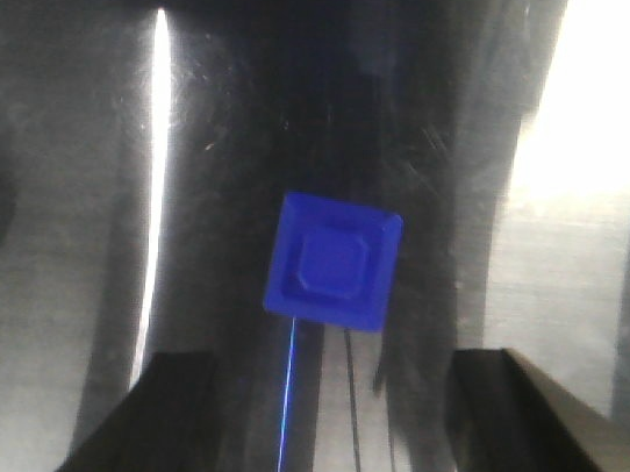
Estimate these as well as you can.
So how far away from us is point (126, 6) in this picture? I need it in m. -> Approximately 0.289 metres.
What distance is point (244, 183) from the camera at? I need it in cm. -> Point (244, 183) sits about 28.2 centimetres away.
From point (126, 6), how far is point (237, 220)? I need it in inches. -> About 4.8 inches, straight-line.
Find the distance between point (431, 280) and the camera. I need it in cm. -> Roughly 27.8 centimetres from the viewpoint.
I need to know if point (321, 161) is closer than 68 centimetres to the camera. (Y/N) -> Y
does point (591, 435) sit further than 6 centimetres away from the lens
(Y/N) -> Y
